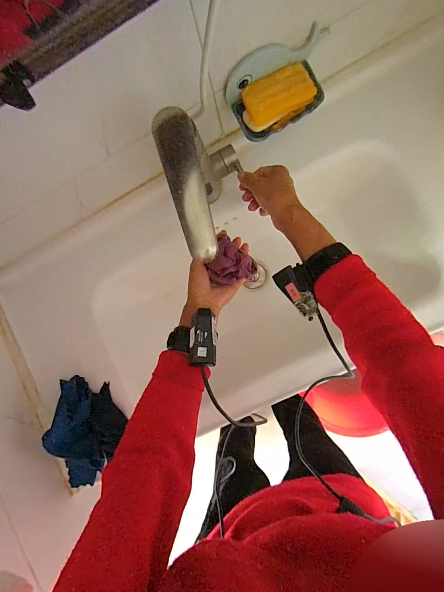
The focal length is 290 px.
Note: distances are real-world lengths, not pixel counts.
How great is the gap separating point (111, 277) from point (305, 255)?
398mm

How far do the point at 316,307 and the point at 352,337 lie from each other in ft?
0.184

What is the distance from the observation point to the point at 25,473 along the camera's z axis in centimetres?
51.5

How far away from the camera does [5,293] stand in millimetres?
603

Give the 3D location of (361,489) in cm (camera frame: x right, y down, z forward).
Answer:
(21.6, 29.9, 45.5)

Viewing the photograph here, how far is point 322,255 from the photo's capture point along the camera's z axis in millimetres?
347

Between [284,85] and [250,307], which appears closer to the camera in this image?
[284,85]

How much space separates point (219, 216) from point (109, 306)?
28.8cm

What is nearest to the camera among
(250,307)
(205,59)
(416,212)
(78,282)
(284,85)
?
(205,59)

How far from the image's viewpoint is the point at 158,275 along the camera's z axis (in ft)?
2.018

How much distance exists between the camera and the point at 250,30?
369 mm

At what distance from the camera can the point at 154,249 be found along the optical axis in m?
0.605

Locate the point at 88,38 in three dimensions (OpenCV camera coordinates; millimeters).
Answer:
(-121, -234, 267)

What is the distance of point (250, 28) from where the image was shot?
368 millimetres

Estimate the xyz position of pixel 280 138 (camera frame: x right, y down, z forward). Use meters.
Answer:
(0.114, -0.309, 0.579)

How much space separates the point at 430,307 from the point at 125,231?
0.584 metres

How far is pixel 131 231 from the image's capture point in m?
0.590

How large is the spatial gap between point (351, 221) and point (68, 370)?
0.658 meters

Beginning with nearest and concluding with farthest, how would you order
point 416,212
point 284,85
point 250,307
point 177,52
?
point 177,52
point 284,85
point 416,212
point 250,307

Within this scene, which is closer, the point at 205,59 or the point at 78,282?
the point at 205,59

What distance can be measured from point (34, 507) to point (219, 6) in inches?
31.03

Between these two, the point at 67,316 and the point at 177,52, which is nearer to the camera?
the point at 177,52

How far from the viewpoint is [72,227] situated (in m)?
0.563
